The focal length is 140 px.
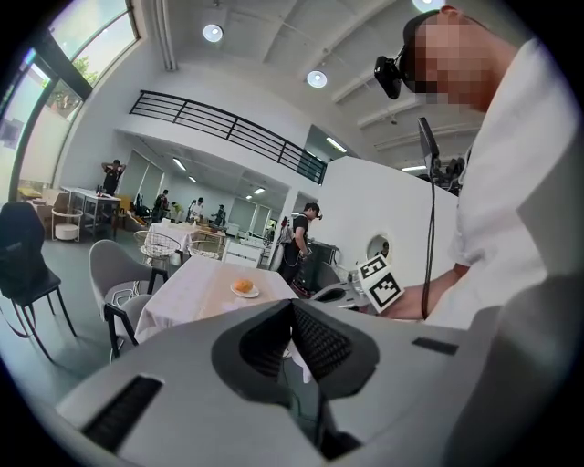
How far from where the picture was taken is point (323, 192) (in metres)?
4.083

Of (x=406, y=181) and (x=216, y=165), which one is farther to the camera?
(x=216, y=165)

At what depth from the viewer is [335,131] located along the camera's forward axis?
162.45 inches

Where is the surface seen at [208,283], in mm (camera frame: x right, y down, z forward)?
(-421, 258, 615)

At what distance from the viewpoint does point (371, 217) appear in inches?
101.81

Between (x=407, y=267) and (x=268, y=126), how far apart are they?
465.8 centimetres

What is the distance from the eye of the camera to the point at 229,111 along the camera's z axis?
275.5cm

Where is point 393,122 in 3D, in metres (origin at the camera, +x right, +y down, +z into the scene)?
(3.483, -3.760, 3.289)

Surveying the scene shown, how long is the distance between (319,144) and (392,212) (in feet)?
13.154

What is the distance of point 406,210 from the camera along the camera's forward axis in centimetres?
204.0

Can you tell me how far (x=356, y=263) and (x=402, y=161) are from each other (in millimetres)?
6074

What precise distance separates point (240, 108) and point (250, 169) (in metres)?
1.850

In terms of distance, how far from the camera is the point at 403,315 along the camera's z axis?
0.215m

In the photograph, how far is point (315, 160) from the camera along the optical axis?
409.6 cm

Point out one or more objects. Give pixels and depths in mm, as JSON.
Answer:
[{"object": "food", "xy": [242, 286], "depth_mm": 635}]

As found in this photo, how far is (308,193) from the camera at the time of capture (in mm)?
4133

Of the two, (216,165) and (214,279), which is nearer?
(214,279)
